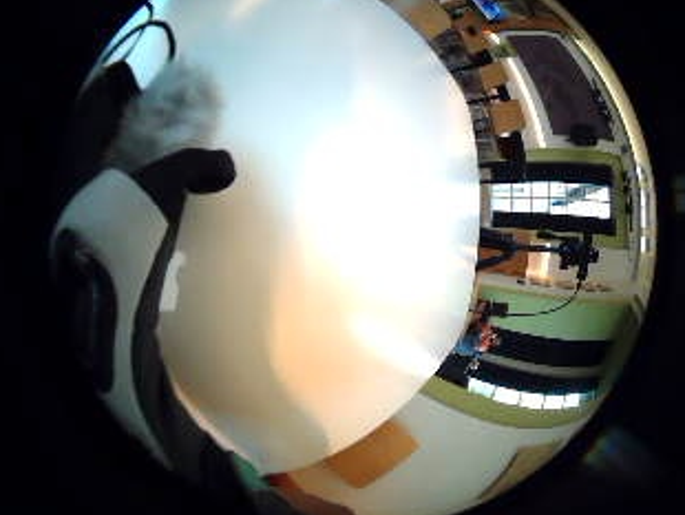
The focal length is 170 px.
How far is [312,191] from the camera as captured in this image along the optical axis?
0.282ft

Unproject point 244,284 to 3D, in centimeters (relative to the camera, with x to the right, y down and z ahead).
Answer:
(-4.7, 1.3, 7.3)

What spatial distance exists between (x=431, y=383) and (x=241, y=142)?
162.0cm

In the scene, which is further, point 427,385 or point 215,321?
point 427,385

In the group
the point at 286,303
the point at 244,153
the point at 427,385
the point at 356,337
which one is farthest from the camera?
the point at 427,385

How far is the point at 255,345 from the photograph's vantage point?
8.0cm

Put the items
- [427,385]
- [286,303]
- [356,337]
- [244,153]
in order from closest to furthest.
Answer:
[244,153], [286,303], [356,337], [427,385]

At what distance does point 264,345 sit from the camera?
0.083 m

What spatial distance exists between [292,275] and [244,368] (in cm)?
6.4

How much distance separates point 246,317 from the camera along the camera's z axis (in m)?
0.076

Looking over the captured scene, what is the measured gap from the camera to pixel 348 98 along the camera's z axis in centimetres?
8.4

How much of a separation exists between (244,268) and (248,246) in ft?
0.035

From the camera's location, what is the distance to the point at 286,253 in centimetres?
8.3

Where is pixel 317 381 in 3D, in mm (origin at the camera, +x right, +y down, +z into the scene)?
(-19, 94, 108)

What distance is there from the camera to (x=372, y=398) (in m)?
0.162

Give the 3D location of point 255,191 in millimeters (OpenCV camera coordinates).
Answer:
(-41, -31, 69)

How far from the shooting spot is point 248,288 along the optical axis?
75mm

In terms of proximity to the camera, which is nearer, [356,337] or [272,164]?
[272,164]

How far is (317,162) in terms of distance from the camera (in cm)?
8.4

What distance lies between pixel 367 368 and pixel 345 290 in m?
0.092
